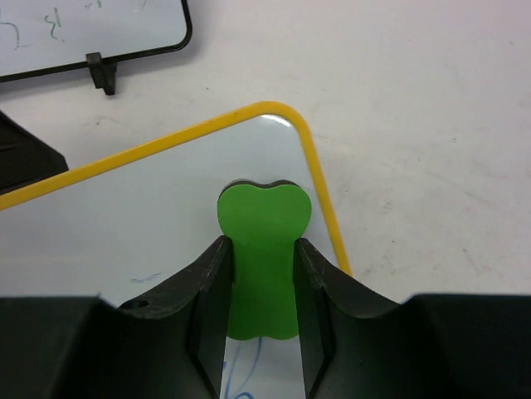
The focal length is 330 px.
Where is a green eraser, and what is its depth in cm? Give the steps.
Pixel: (264, 218)
Opposite edges: (263, 186), (266, 336)
Span in pixels = √((266 - 263)² + (336 - 186)²) = 150 px
Actual span ≈ 6.7 cm
Depth = focal length × actual span / span in pixels = 330 × 6.7 / 150 = 14.7 cm
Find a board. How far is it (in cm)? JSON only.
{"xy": [108, 228], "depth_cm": 13.8}
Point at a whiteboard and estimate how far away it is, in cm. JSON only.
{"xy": [46, 35], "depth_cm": 29.7}
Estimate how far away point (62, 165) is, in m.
0.208
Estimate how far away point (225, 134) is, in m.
0.136
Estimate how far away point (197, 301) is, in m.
0.076
